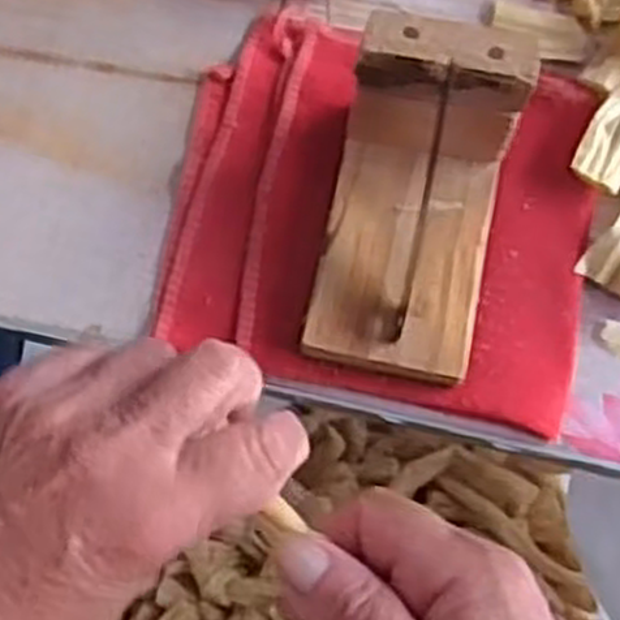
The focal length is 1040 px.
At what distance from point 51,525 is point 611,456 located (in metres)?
0.21

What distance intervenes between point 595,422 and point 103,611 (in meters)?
0.20

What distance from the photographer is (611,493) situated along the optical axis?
51.9cm

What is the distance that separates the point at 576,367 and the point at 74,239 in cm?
20.4

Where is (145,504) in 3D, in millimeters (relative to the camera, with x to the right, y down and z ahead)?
(-45, 52, 283)

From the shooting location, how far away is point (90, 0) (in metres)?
0.46

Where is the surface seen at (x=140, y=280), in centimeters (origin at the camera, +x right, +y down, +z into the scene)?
(-6.8, -1.2, 41.4)

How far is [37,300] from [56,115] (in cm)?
8.5

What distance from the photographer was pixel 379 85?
368mm

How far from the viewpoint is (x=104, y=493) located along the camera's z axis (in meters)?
0.28

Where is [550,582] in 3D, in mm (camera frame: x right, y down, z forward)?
(151, 171, 683)

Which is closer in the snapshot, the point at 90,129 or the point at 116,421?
the point at 116,421

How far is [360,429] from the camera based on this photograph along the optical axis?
69.9cm

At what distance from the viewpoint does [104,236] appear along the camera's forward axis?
1.384 feet

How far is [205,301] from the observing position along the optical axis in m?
0.41

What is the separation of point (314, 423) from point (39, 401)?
1.285ft

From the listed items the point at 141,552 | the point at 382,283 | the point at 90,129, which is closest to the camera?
the point at 141,552

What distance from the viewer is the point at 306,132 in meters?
0.43

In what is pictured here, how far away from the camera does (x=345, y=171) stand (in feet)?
1.33

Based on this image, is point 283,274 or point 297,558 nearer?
point 297,558

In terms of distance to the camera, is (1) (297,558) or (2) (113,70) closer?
(1) (297,558)

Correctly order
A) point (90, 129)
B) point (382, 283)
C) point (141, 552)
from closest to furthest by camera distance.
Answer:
point (141, 552), point (382, 283), point (90, 129)
